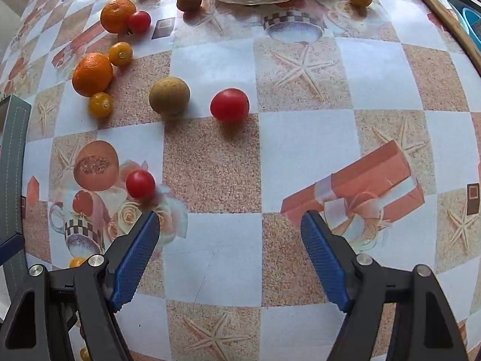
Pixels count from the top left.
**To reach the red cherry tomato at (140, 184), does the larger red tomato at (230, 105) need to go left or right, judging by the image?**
left

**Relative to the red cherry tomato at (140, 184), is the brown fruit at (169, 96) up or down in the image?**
up

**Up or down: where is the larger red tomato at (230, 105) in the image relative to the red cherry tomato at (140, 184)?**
up

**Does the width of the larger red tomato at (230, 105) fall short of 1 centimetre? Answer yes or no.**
no

